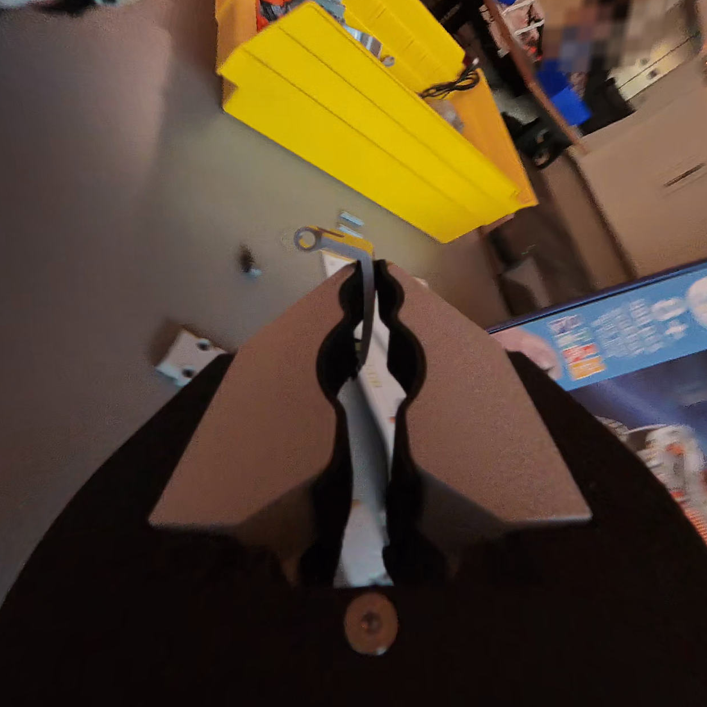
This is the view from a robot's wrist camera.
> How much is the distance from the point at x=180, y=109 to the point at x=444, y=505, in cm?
It comes to 30.1 cm.
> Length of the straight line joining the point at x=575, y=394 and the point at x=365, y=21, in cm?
Looks like 40.8 cm.
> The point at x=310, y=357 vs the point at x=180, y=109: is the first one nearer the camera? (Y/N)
Y
